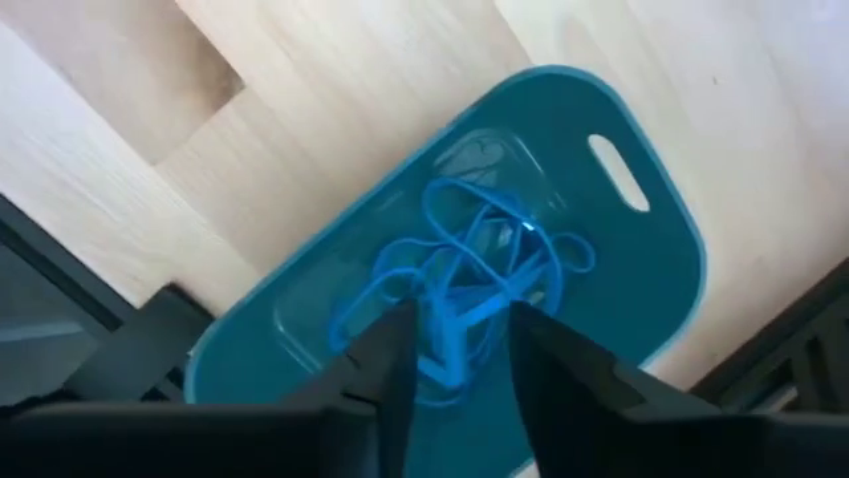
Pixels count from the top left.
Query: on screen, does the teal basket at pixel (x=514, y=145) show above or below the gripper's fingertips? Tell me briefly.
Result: The teal basket at pixel (x=514, y=145) appears above the gripper's fingertips in the picture.
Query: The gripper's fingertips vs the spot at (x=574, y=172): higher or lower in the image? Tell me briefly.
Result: The gripper's fingertips are lower in the image.
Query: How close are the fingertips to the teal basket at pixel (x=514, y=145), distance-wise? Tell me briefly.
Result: Distance from the fingertips to the teal basket: 95 mm.
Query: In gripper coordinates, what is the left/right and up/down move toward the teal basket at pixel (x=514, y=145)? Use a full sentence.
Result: You'd move 26 mm to the right and 30 mm up.
